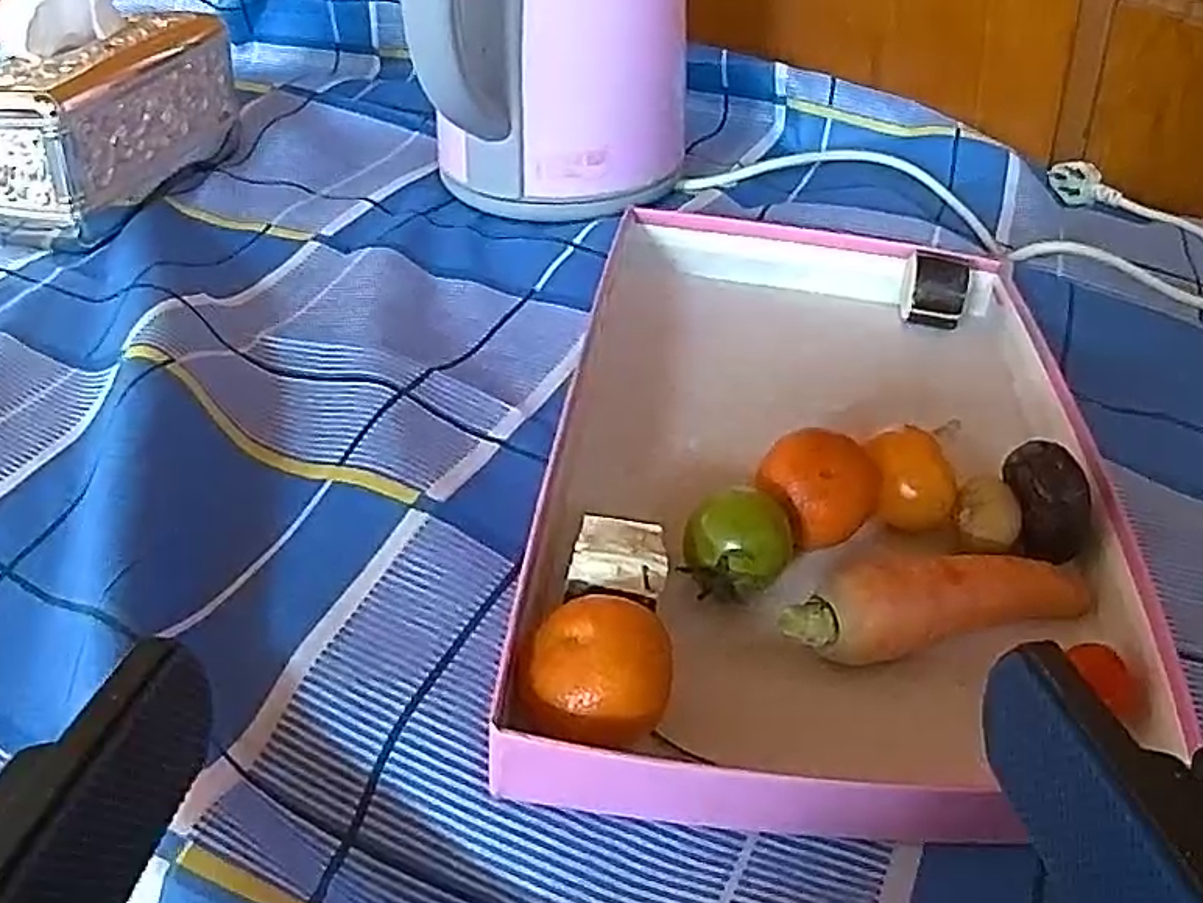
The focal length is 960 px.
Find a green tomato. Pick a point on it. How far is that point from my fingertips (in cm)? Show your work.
Where the fingertips would meet: pixel (593, 616), depth ≈ 13.1 cm
Green tomato: pixel (737, 543), depth ≈ 27.1 cm
Ahead = object depth - fingertip depth = 27.1 - 13.1 = 14.0 cm
Right of the fingertips ≈ 4.1 cm
Down from the fingertips ≈ 1.6 cm
Distance = √(ahead² + right² + down²) = √(14.0² + 4.1² + 1.6²) = 14.7 cm
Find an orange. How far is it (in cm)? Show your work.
Pixel: (599, 662)
Edge pixels: (523, 657), (671, 681)
Size in pixels = √((671 - 523)² + (681 - 657)²) = 150 px
Physical size ≈ 3.7 cm
Distance from the camera = focal length × physical size / size in pixels = 960 × 3.7 / 150 = 23.7 cm
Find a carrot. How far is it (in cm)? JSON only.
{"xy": [884, 605], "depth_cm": 25.0}
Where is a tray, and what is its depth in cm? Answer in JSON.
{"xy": [728, 331], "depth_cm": 41.9}
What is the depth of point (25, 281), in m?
0.456
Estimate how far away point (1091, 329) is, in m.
0.439
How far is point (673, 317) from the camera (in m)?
0.426
